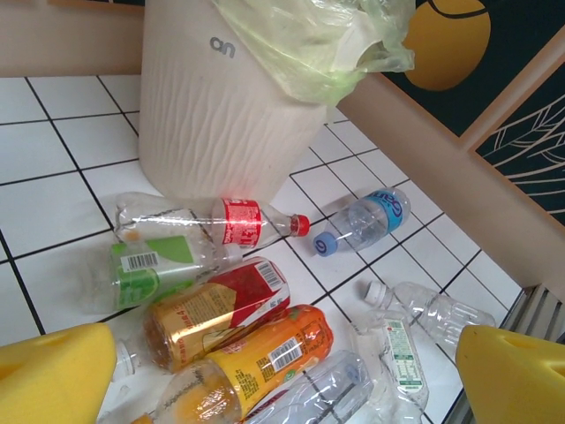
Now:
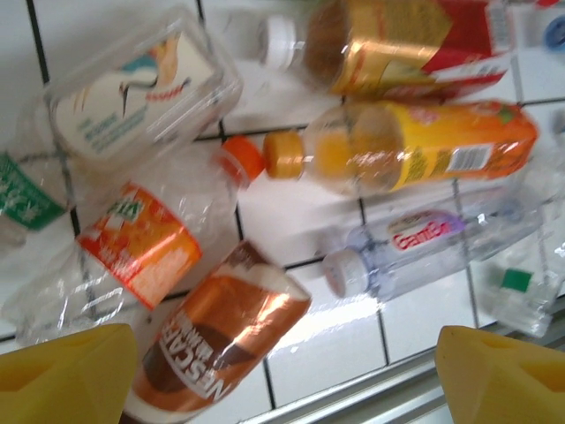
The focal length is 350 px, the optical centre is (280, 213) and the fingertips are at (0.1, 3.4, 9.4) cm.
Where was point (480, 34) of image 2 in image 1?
[258, 286]
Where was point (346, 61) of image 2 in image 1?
[171, 351]
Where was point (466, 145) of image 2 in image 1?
[275, 348]
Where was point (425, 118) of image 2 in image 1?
[236, 348]
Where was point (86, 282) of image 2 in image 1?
out of view
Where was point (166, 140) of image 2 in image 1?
out of view
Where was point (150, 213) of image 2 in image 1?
out of view
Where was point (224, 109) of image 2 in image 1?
out of view
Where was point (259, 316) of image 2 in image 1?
out of view
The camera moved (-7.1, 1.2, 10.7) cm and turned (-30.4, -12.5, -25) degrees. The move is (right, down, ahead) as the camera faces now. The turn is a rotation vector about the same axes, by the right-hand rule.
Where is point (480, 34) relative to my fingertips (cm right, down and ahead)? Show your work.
Same point in image 1: (258, 286)
Lens distortion: small
With the camera's turn undone = (258, 286) rotated by (30.4, 12.5, 25) degrees = (347, 101)
Parallax in x = 347 - 480 = -133 px
Pixels from centre = 347 - 280 = 67 px
Depth = (focal length × move right - pixels from centre × move ahead) / parallax = (350 × (-7.1) - 67 × 10.7) / (-133) = (-2485 - 716.9) / (-133) = -3201.9 / (-133) = 24.1 cm
Right of the camera ≈ 13.9 cm
Down from the camera ≈ -12.5 cm
Offset = (right, down, depth) - fingertips = (13.9, -12.5, 24.1) - (0.1, 3.4, 9.4) = (13.8, -15.9, 14.7) cm
Between the fingers? no
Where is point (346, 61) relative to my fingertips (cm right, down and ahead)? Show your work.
Same point in image 1: (171, 351)
Lens distortion: small
With the camera's turn undone = (171, 351) rotated by (30.4, 12.5, 25) degrees = (247, 123)
Parallax in x = 247 - 346 = -99 px
Pixels from centre = 247 - 280 = -33 px
Depth = (focal length × move right - pixels from centre × move ahead) / parallax = (350 × (-7.1) - (-33) × 10.7) / (-99) = (-2485 - (-353.1)) / (-99) = -2131.9 / (-99) = 21.5 cm
Right of the camera = (x - centre x) × depth / focal length = (346 - 280) × 21.5 / 350 = 4.1 cm
Down from the camera = (y - centre y) × depth / focal length = (61 - 213) × 21.5 / 350 = -9.3 cm
Offset = (right, down, depth) - fingertips = (4.1, -9.3, 21.5) - (0.1, 3.4, 9.4) = (4.0, -12.7, 12.1) cm
Between the fingers? no
